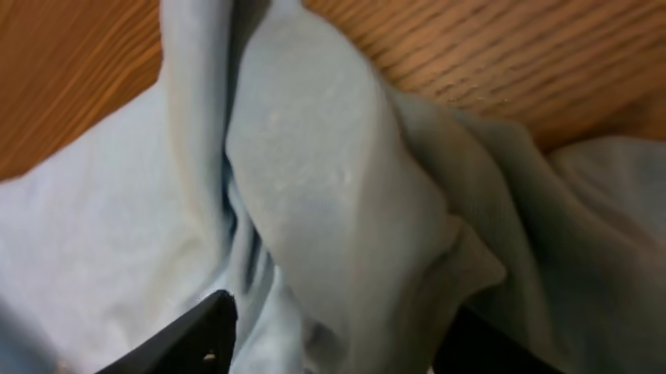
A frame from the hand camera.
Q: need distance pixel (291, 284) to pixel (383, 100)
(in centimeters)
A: 6.0 cm
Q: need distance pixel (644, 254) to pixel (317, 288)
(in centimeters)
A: 7.5 cm
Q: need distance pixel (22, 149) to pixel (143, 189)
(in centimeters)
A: 9.8 cm
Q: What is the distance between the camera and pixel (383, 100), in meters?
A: 0.092 m
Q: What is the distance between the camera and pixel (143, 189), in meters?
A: 0.149 m
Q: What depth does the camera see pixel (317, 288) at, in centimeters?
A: 9.6 cm
